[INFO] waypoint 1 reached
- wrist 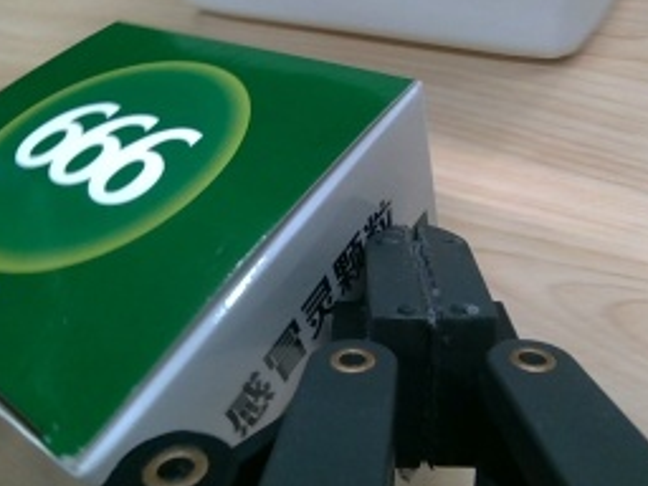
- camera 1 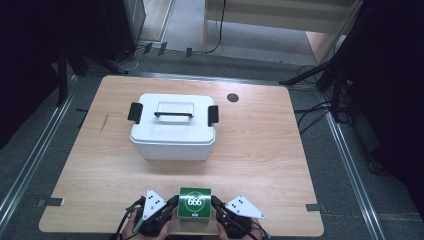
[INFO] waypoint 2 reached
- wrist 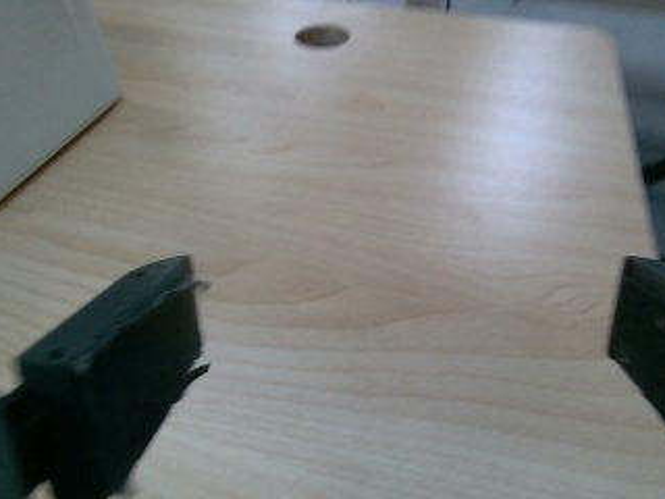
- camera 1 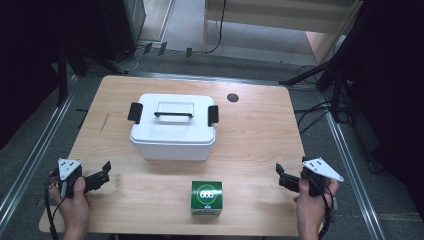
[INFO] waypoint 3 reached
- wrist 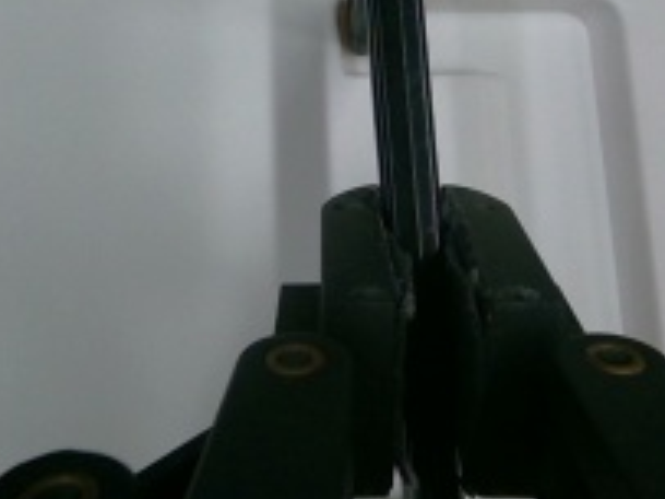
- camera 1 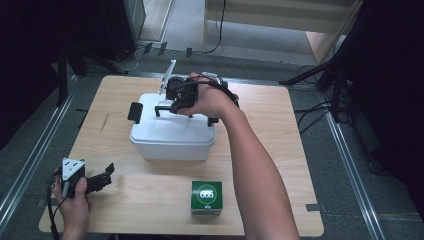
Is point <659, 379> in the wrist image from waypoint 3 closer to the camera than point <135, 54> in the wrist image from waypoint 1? yes
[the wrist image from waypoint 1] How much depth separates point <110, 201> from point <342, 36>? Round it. 6 inches
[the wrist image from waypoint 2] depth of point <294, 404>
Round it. 7 inches
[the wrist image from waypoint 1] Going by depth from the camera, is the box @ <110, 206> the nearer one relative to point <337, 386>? no
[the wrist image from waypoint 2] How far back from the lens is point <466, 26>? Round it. 16 inches
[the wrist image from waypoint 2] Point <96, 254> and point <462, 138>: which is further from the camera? point <462, 138>
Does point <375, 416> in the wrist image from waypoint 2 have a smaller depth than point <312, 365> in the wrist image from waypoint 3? no
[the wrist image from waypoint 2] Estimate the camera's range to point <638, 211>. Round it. 10 inches
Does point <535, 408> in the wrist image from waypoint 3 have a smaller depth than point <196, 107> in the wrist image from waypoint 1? yes
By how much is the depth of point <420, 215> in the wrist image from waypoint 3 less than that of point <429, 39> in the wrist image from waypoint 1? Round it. 5 inches
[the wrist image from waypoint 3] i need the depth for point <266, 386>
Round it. 3 inches
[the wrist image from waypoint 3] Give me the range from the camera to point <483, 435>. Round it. 3 inches
